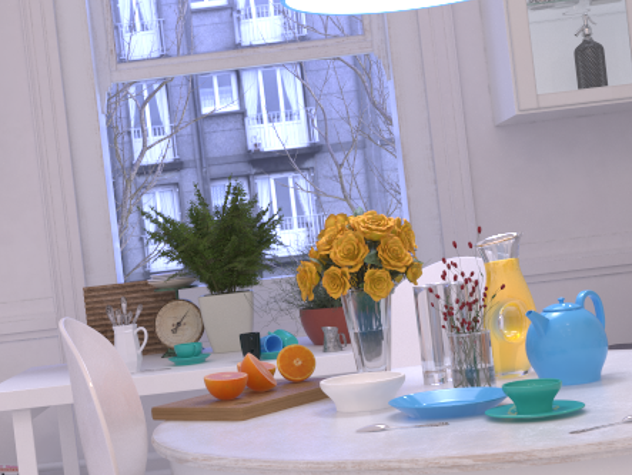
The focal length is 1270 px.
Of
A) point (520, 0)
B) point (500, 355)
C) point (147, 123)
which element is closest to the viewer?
point (500, 355)

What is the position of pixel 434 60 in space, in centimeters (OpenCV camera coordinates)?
(40, -60, 433)

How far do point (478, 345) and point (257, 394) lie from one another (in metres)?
0.42

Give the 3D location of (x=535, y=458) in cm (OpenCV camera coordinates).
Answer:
(28, 28, 162)

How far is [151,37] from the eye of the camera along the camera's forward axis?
445 cm

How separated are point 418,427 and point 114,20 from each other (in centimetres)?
288

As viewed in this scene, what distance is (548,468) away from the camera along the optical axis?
1651 mm

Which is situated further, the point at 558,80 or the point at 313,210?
the point at 313,210

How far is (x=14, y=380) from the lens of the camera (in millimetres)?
3585

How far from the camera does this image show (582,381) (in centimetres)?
218

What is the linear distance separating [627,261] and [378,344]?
2.13 metres

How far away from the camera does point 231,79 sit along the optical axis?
25.1 feet

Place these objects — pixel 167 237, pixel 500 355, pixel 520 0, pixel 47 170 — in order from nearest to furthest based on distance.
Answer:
1. pixel 500 355
2. pixel 167 237
3. pixel 520 0
4. pixel 47 170

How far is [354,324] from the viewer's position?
7.87 feet

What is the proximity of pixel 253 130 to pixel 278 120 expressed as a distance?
17 centimetres

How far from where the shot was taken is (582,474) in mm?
1655

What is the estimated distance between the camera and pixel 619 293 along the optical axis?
4.35 m

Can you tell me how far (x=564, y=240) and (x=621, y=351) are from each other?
1760 mm

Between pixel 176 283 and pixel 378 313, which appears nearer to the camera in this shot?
pixel 378 313

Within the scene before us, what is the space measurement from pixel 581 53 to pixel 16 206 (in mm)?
1921

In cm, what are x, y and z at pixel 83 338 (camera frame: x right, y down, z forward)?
(-40, 17, 215)

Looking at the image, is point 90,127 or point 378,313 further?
point 90,127

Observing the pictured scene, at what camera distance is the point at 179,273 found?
372 centimetres
